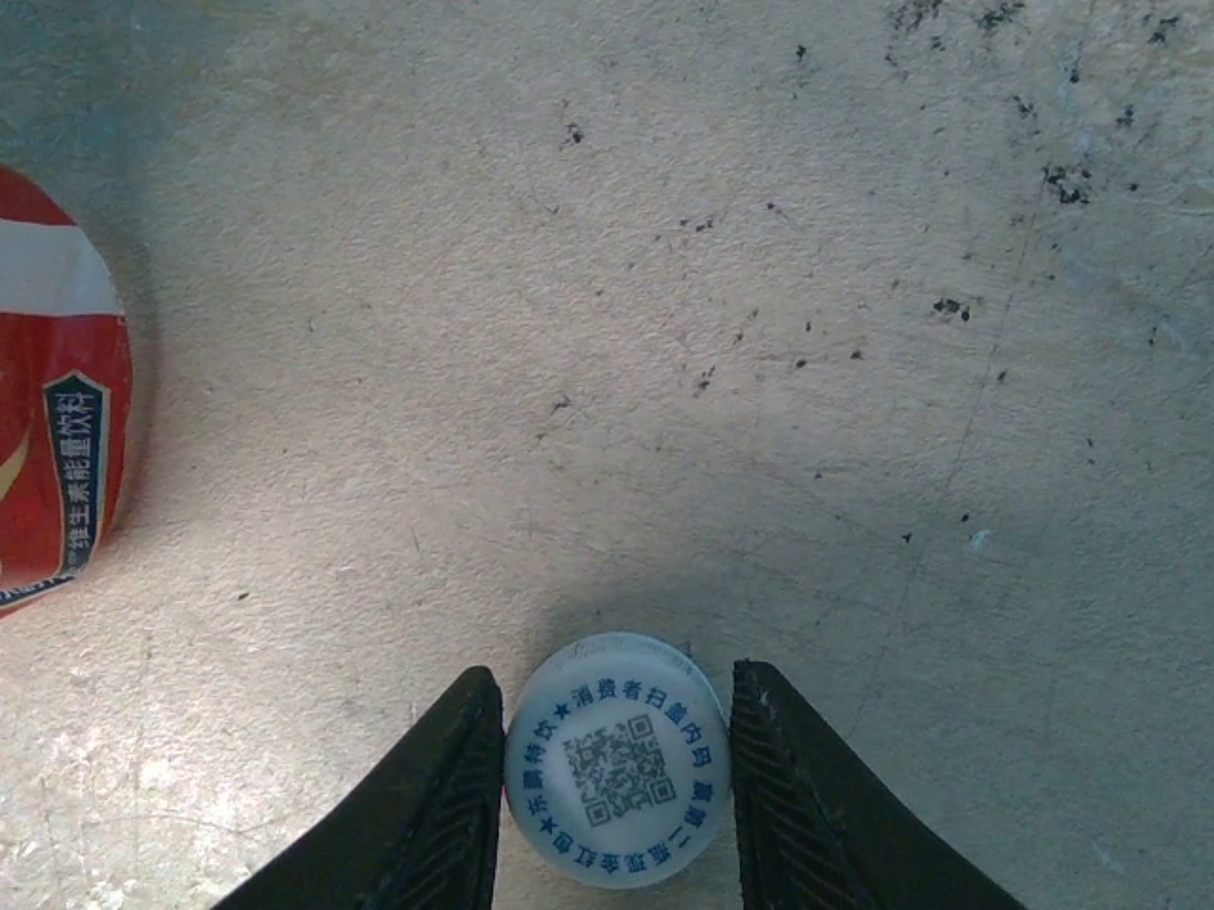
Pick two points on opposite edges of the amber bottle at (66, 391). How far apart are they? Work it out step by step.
Actual size: about 4.9 cm
Endpoints: (66, 215), (66, 581)
Size in the image = 581 - 215 = 366 px
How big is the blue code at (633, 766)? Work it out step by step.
Actual size: about 1.1 cm
Endpoints: (576, 785), (665, 756)
Size in the image = sqrt((665 - 576)^2 + (785 - 756)^2) = 94 px
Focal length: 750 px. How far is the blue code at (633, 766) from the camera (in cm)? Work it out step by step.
Distance from the camera = focal length * actual size / size in the image = 750 * 1.1 / 94 = 8.8 cm
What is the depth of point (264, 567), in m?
0.11
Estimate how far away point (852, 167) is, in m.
0.11
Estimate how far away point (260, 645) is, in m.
0.11
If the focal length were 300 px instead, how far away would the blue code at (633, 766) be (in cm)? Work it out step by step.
Distance from the camera = focal length * actual size / size in the image = 300 * 1.1 / 94 = 3.5 cm
